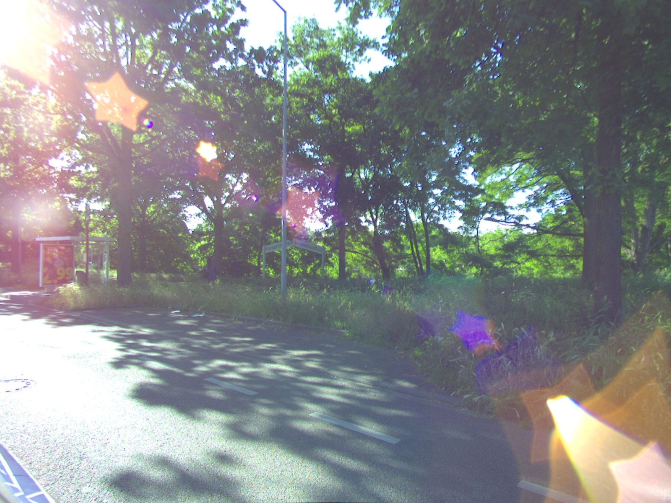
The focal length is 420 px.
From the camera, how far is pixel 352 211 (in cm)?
1460

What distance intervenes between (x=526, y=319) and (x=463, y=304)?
3.51 feet

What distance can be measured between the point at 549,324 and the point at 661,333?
1.21 meters

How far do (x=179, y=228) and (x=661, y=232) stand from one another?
37650mm

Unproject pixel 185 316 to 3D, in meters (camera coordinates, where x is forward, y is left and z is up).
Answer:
(11.25, 4.05, -1.69)

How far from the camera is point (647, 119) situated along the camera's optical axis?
4.69 metres

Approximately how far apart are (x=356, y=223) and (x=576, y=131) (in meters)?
16.8

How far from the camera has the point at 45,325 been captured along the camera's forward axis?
9.98 meters

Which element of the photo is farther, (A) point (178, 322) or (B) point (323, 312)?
(A) point (178, 322)

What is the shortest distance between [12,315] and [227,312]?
6.22 m

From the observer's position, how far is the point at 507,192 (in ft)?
102

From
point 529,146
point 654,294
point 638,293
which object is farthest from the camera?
point 638,293

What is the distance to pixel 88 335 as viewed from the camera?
8.75 metres

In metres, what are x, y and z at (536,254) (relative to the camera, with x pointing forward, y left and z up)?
(20.26, -9.70, -0.14)

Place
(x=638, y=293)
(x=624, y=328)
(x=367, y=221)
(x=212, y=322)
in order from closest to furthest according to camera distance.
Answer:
(x=624, y=328)
(x=212, y=322)
(x=638, y=293)
(x=367, y=221)

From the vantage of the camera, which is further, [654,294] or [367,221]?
[367,221]

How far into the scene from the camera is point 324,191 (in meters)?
15.2

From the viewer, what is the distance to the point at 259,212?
60.9 ft

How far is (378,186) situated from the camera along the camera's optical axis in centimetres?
1739

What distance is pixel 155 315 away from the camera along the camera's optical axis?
37.5 feet

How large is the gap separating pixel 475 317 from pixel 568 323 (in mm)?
1340

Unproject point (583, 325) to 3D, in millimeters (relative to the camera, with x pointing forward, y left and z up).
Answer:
(5594, -3304, -963)

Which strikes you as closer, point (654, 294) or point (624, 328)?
point (624, 328)
